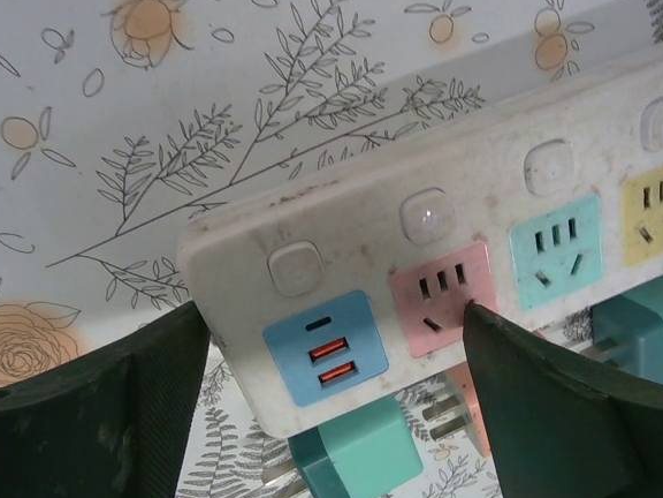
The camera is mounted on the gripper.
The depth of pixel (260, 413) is 146 millimeters.
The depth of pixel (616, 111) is 138 millimeters.
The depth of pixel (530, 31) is 154 millimeters.
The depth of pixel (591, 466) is 73 millimeters.
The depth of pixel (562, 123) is 135 millimeters.
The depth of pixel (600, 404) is 70 millimeters.
